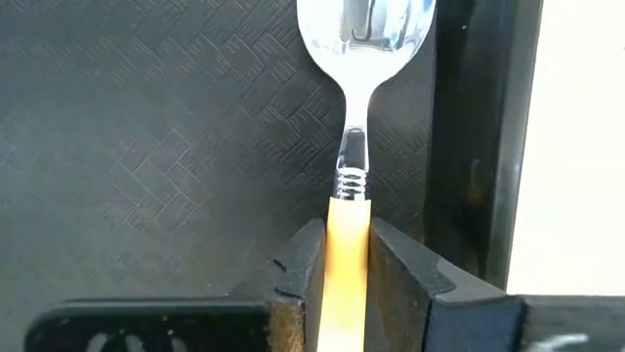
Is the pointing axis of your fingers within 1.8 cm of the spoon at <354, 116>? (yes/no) no
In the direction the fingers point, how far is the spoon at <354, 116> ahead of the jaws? 0.3 in
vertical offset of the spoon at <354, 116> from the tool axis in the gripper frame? 1.5 in up
